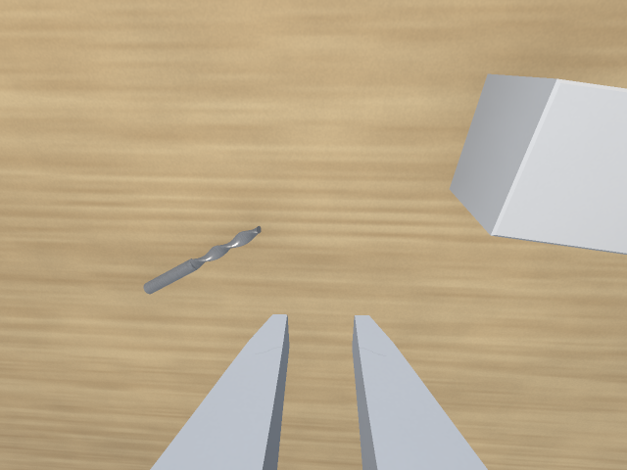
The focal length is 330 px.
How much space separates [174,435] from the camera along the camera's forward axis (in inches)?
7.17

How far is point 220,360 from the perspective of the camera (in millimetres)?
153

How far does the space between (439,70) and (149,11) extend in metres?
0.08

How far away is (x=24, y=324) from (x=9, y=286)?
2.1 cm

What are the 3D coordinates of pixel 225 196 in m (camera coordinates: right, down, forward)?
(-0.030, -0.013, 0.115)

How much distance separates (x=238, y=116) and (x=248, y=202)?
2.8cm

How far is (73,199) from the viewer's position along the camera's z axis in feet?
0.39

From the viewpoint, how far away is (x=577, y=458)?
169mm

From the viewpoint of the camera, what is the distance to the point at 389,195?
111mm

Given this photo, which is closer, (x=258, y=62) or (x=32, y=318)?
(x=258, y=62)

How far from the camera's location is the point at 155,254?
0.419 feet

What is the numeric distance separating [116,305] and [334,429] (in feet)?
0.40

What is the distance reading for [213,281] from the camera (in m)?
0.13

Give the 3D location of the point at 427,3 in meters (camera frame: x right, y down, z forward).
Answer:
(0.030, -0.060, 0.086)

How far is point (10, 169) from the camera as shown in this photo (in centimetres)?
11.5

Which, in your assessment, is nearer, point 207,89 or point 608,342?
point 207,89

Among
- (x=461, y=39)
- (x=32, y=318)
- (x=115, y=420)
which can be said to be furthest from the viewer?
(x=115, y=420)
